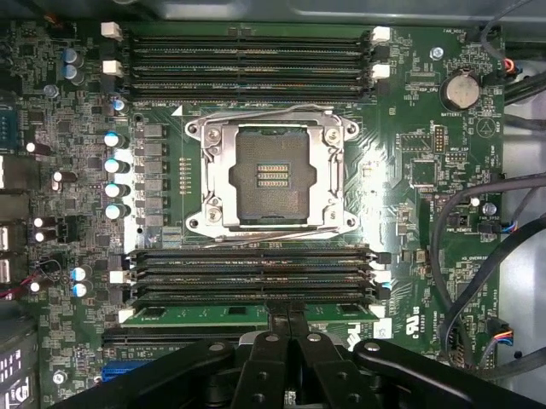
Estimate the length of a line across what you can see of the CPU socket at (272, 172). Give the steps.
Actual size ≈ 8.4 cm
Edge pixels: (202, 173), (343, 172)
Size in pixels = sqrt((343 - 202)^2 + (173 - 172)^2) = 141 px
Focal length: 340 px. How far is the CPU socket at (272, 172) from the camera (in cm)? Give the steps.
Depth = focal length * actual size / size in pixels = 340 * 8.4 / 141 = 20.3 cm
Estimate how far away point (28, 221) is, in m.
0.20
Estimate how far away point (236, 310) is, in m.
0.19
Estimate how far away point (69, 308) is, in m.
0.20
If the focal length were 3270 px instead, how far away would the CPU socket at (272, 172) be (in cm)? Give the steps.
Depth = focal length * actual size / size in pixels = 3270 * 8.4 / 141 = 194.8 cm
